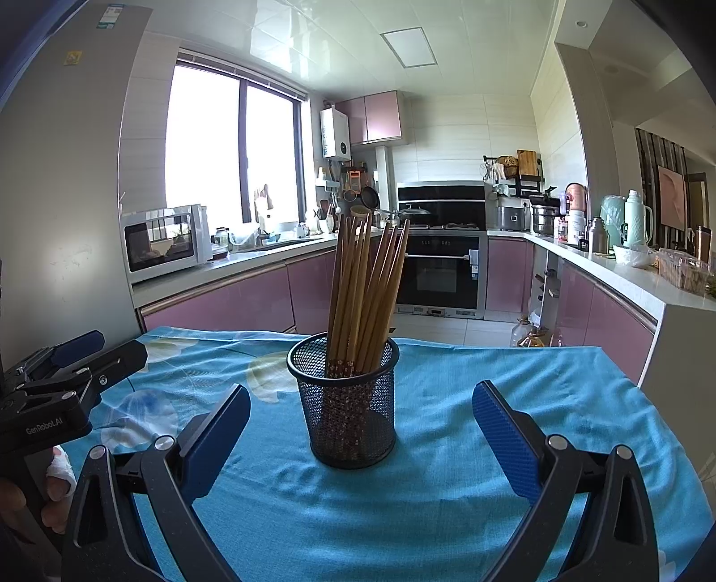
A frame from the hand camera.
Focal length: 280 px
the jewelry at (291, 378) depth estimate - can't see any jewelry
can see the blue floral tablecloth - yes
